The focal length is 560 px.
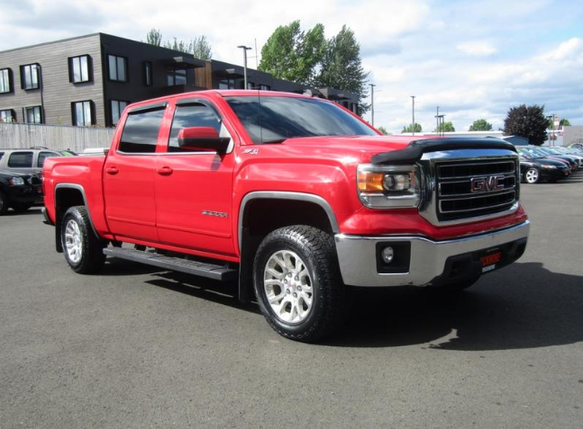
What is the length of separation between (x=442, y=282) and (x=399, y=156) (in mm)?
936

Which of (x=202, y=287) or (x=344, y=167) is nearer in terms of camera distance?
(x=344, y=167)

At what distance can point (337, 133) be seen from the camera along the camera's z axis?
515 centimetres

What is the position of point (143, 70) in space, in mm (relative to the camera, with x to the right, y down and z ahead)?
(-10378, -10125, 39375)

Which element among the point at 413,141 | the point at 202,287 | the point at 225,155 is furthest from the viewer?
the point at 202,287

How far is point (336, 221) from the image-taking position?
12.7ft

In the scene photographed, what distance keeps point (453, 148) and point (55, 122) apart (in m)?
38.9

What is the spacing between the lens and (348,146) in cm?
406

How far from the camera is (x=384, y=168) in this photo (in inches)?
148

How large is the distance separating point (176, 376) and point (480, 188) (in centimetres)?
261

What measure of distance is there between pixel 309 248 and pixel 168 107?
2467 mm

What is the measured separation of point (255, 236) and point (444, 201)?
159 cm

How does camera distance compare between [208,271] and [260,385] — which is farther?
[208,271]

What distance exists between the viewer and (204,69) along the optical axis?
46250 millimetres

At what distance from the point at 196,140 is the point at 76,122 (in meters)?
36.6

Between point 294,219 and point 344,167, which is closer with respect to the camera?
point 344,167

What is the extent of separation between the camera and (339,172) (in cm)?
387

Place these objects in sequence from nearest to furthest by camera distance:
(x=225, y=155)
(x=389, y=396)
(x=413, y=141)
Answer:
(x=389, y=396) → (x=413, y=141) → (x=225, y=155)

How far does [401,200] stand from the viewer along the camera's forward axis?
149 inches

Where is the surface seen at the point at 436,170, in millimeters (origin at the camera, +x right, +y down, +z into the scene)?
(1012, -308, 3912)

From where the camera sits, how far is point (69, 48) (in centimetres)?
3709

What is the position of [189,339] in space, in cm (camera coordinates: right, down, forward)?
(-79, 97, 436)

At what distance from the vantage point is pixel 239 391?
11.1ft
